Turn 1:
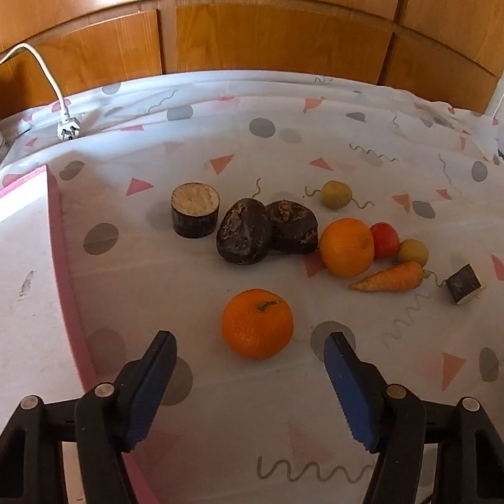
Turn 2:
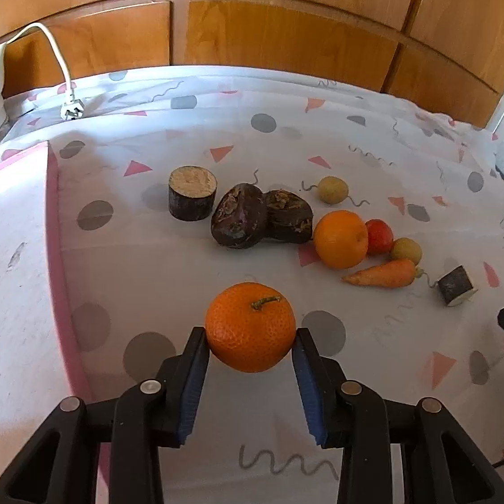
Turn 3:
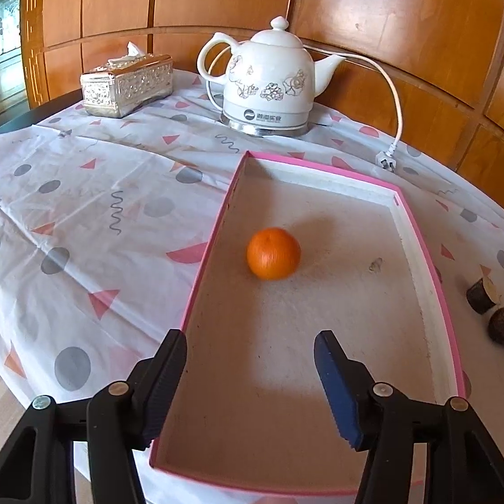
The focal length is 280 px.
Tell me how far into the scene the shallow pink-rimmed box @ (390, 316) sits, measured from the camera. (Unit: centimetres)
Close to 19.8 cm.
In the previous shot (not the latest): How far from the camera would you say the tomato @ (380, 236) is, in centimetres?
Approximately 19.3 cm.
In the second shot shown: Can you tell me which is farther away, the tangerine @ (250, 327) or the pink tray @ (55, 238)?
That's the pink tray.
